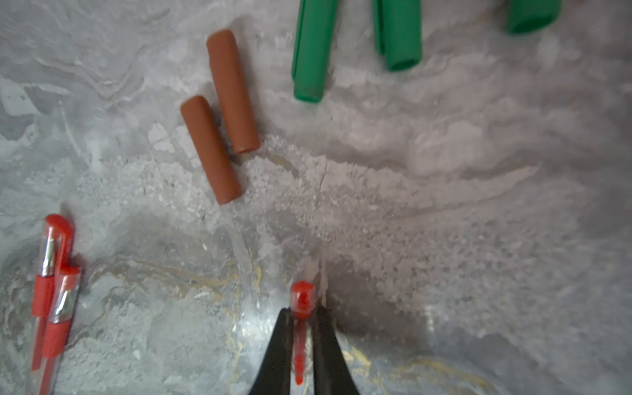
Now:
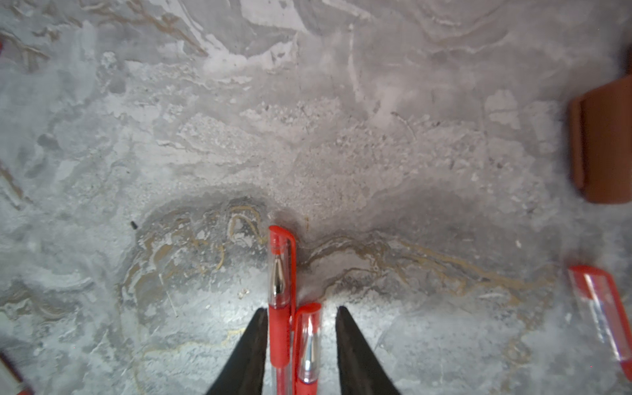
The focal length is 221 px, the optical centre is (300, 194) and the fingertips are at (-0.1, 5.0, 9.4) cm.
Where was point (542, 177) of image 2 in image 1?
[201, 188]
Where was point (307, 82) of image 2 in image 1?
[50, 150]
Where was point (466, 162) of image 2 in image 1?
[152, 187]
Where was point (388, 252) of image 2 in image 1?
[130, 270]
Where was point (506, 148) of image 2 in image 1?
[171, 169]
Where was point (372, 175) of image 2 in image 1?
[103, 211]
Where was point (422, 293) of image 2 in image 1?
[160, 300]
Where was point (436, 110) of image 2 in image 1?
[123, 151]
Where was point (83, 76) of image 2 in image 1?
out of view
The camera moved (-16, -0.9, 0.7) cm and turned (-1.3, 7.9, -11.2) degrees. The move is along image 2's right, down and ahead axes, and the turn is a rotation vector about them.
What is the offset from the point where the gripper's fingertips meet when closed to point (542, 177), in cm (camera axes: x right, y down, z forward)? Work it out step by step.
In image 1: (201, 188)
Lens distortion: small
Without the rotation = (201, 188) rotated by (1.3, -7.9, 11.2) degrees = (166, 159)
Shift in x = 166 - 542 = -376 px
Pixels from centre = 166 - 300 = -134 px
Depth = (focal length * move right - pixels from centre * move ahead) / shift = (221 * (-16) - (-134) * 0.7) / (-376) = (-3536 - (-93.8)) / (-376) = -3442.2 / (-376) = 9.2 cm
Right of the camera = (x - centre x) * depth / focal length = (542 - 300) * 9.2 / 221 = 10.1 cm
Down from the camera = (y - centre y) * depth / focal length = (177 - 194) * 9.2 / 221 = -0.7 cm
Offset = (right, down, depth) - fingertips = (10.1, -0.7, 9.2) - (-0.1, 5.0, 9.4) = (10.2, -5.7, -0.2) cm
Is that point where the fingertips would close? no
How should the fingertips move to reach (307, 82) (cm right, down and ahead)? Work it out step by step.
In image 1: (50, 150)
Lens distortion: small
Without the rotation = (50, 150) rotated by (1.3, -7.9, 11.2) degrees = (-17, 75)
Shift in x = -17 - 307 = -324 px
Pixels from centre = -17 - 300 = -317 px
Depth = (focal length * move right - pixels from centre * move ahead) / shift = (221 * (-16) - (-317) * 0.7) / (-324) = (-3536 - (-221.9)) / (-324) = -3314.1 / (-324) = 10.2 cm
Right of the camera ~ 0.3 cm
Down from the camera ~ -4.8 cm
Offset = (right, down, depth) - fingertips = (0.3, -4.8, 10.2) - (-0.1, 5.0, 9.4) = (0.4, -9.8, 0.8) cm
Is that point where the fingertips would close? no
